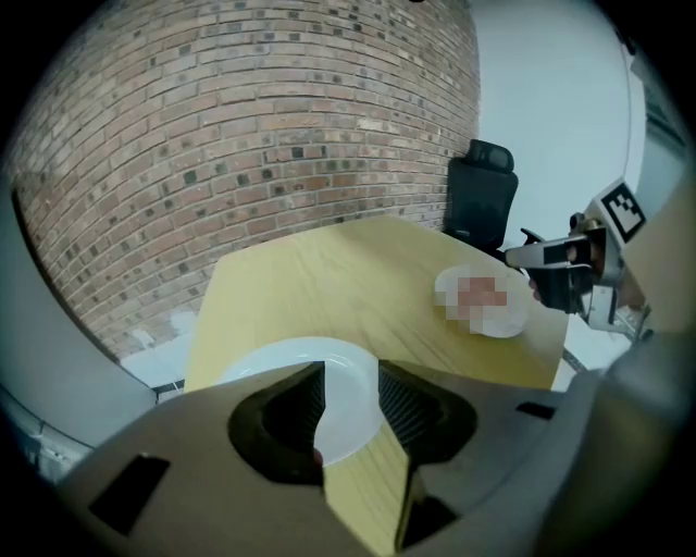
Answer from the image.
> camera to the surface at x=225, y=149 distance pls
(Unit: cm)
36.8
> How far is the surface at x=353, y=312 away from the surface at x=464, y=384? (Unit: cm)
16.9
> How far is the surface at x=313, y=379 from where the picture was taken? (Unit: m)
0.083
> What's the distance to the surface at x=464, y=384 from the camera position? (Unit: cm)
5.5
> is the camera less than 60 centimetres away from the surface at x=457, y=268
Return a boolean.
True
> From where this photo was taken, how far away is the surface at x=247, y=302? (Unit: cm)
24.3
